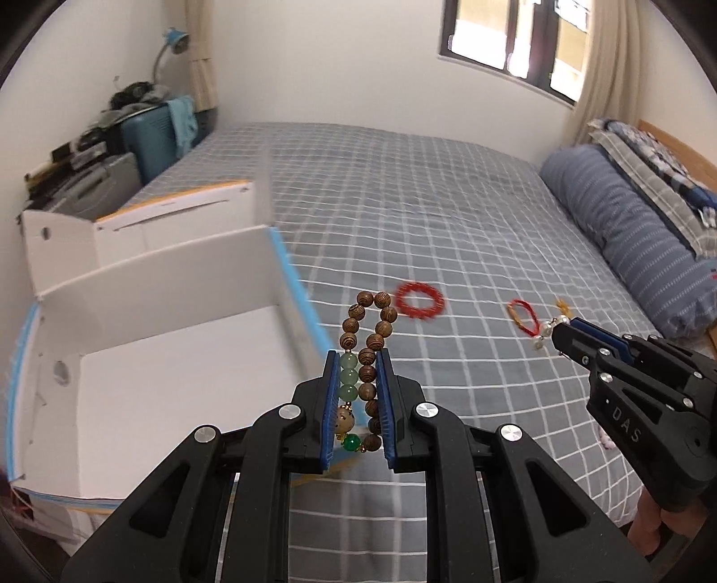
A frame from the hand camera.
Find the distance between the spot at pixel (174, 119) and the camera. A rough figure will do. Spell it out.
seventy-one centimetres

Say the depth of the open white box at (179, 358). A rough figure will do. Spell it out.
twenty-seven centimetres

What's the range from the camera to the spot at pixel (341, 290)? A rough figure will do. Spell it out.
thirty-eight centimetres

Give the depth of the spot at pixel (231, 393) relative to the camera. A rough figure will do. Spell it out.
twenty-six centimetres

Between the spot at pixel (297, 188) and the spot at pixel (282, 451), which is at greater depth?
the spot at pixel (297, 188)

